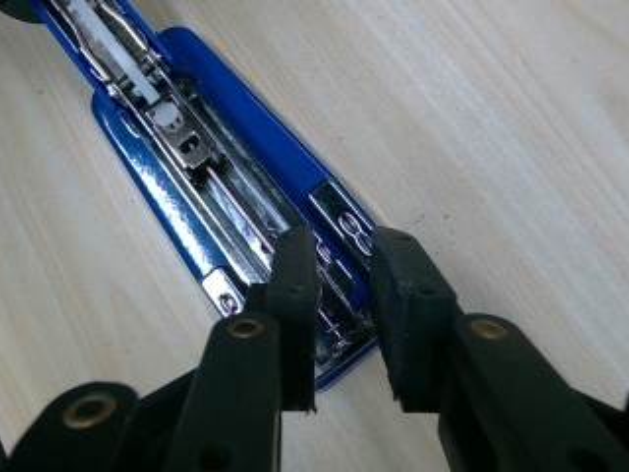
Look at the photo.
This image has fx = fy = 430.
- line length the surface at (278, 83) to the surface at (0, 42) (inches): 5
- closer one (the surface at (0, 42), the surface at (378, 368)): surface at (378, 368)
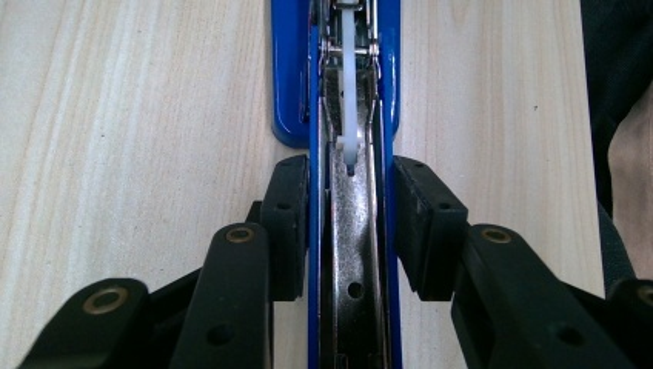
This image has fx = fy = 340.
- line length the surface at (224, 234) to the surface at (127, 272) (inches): 3
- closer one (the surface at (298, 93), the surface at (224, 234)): surface at (224, 234)
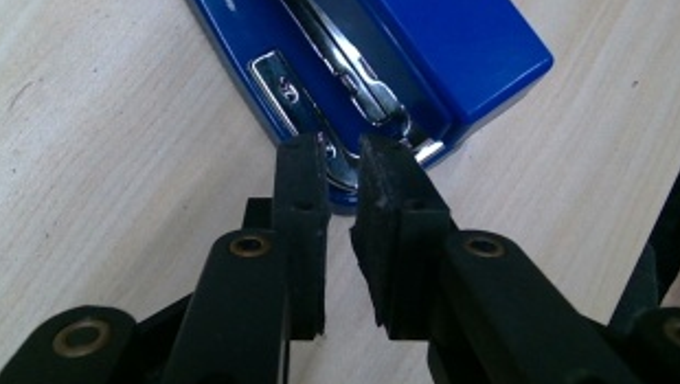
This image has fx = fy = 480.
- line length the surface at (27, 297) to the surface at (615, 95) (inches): 7
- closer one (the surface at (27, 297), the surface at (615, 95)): surface at (27, 297)
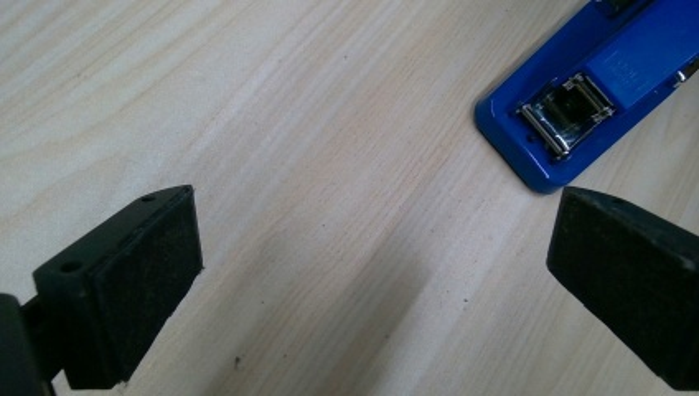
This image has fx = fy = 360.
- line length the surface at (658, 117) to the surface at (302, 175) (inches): 7
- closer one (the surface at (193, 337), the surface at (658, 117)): surface at (193, 337)
